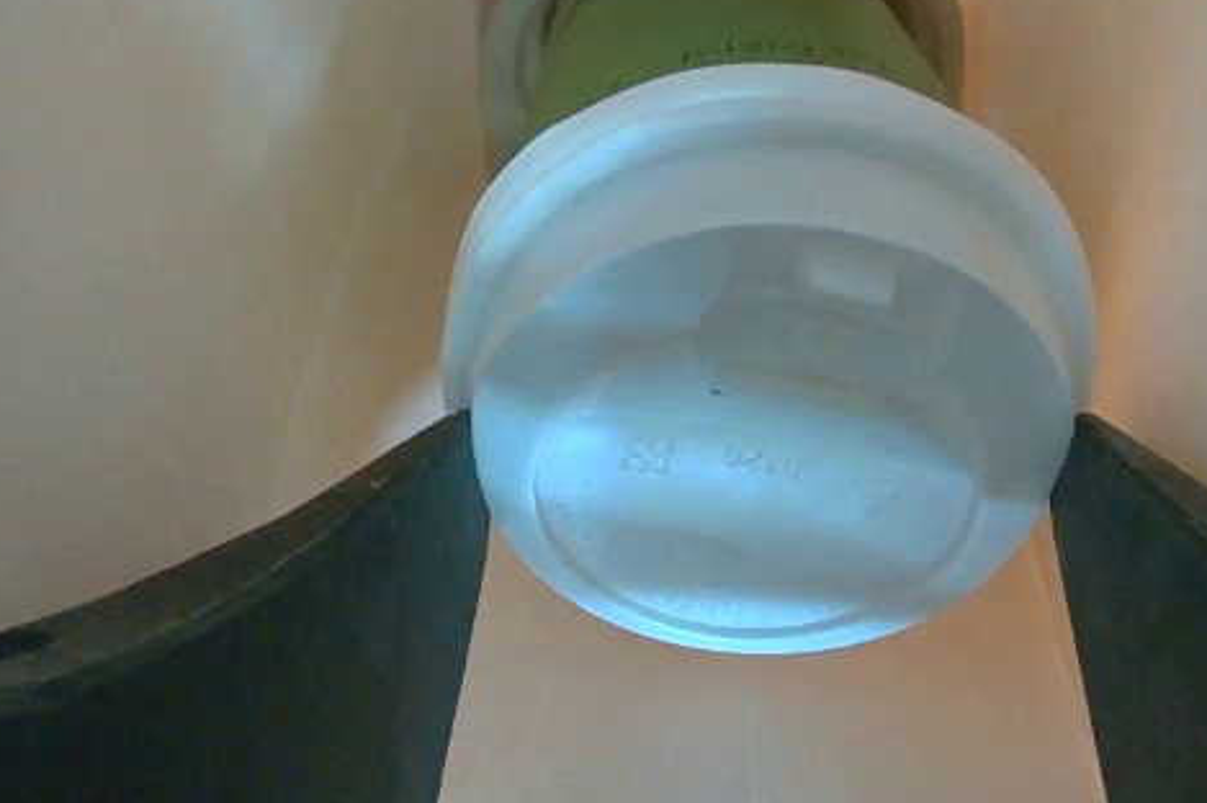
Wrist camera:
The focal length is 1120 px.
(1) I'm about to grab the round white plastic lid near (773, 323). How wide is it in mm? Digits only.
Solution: 80
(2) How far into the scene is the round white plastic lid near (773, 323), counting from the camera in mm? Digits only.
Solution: 128
